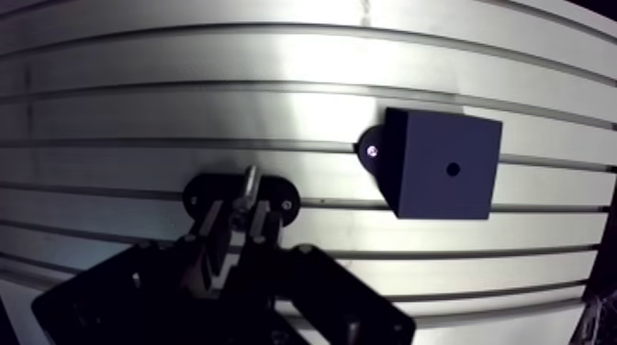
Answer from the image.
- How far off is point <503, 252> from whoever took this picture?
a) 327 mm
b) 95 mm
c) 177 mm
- a) 327 mm
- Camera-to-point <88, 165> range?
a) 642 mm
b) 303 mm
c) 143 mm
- b) 303 mm
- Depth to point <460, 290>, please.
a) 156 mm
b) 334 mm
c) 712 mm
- b) 334 mm
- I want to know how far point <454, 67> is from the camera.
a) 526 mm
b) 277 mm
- b) 277 mm
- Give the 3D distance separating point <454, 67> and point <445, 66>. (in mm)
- 9 mm
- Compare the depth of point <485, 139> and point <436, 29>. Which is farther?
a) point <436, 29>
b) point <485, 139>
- a) point <436, 29>
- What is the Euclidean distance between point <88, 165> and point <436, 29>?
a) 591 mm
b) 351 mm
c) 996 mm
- b) 351 mm
